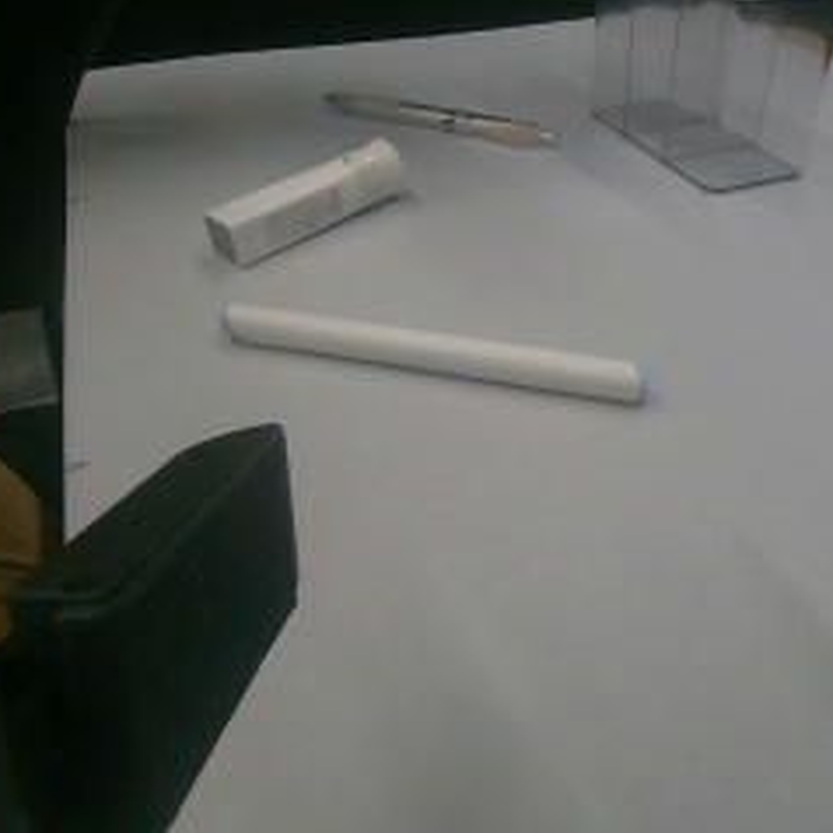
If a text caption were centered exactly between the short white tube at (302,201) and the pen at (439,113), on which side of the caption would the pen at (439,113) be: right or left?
Right.

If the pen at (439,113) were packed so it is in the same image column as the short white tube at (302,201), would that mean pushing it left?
Yes.

